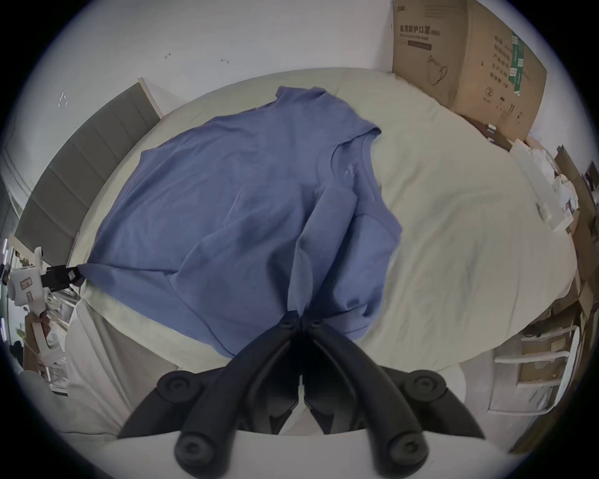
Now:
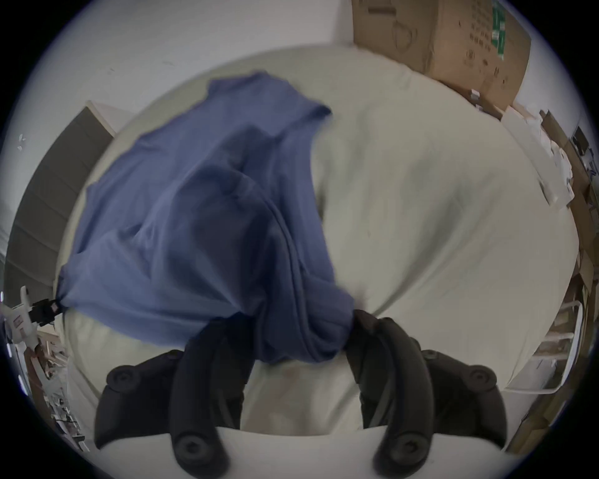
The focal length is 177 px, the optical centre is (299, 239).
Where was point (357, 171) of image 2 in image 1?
[396, 173]
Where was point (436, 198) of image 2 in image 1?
[443, 194]
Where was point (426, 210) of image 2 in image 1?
[436, 198]
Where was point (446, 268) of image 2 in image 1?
[448, 229]
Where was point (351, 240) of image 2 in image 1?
[394, 205]
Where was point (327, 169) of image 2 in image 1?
[379, 169]
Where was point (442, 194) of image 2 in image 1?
[446, 193]
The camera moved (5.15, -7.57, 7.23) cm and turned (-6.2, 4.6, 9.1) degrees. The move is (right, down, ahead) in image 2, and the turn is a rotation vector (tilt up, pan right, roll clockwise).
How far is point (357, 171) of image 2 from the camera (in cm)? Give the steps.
Match in image 1: (396, 173)
Lens distortion: too large to triangulate
Depth ≈ 13.3 cm
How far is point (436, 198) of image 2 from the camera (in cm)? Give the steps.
Match in image 1: (443, 194)
Lens distortion: too large to triangulate
Depth ≈ 11.6 cm
